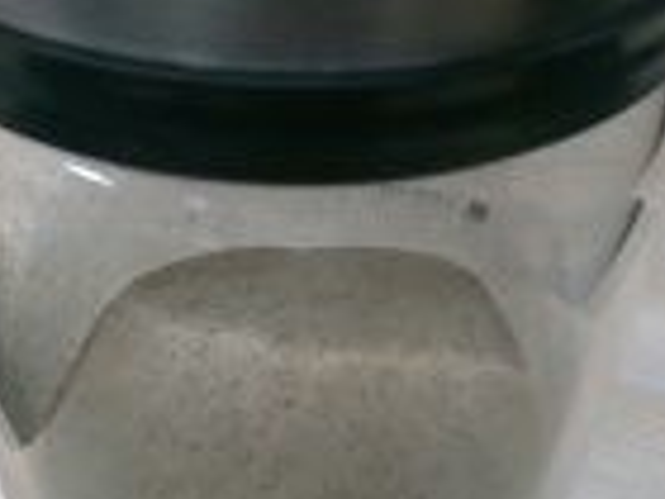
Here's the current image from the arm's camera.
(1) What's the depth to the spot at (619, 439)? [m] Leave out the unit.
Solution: 0.16
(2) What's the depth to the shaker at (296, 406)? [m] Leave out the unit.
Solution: 0.07
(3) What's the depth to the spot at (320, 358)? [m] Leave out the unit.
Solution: 0.07
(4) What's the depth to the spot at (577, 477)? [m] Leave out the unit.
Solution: 0.15
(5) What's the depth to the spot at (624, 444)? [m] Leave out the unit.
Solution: 0.16
